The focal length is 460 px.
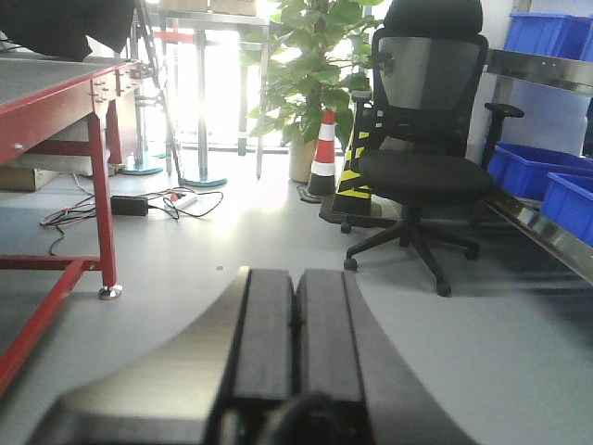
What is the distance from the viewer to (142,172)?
9.132 ft

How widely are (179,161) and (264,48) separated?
0.798 metres

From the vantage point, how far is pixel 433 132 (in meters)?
2.022

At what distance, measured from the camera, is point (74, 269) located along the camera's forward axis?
1518mm

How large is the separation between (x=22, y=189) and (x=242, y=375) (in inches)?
109.21

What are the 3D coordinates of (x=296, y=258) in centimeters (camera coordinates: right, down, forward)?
(3.8, 25.2, 194.7)

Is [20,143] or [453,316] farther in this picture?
[453,316]

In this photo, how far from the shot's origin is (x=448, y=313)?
5.360ft

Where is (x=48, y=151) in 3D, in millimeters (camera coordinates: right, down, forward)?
(-744, -148, 1430)

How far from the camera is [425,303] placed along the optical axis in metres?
1.683

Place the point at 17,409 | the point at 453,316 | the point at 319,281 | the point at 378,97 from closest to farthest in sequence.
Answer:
the point at 319,281, the point at 17,409, the point at 453,316, the point at 378,97

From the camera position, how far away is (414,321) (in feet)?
5.187

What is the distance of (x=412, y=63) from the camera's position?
6.470ft

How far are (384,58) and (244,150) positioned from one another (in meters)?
1.499

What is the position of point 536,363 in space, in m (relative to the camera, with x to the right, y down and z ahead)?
(0.767, 0.509, 1.414)

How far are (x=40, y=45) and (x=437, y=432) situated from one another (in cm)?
179.5

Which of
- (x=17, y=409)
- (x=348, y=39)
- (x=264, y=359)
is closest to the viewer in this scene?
(x=264, y=359)

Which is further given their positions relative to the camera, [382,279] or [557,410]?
[382,279]

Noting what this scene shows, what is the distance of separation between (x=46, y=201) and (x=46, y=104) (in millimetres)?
1518

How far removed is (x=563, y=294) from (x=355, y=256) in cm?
81.7

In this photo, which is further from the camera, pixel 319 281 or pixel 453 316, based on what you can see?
pixel 453 316

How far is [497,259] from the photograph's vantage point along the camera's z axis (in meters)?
2.035

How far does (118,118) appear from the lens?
5.281ft
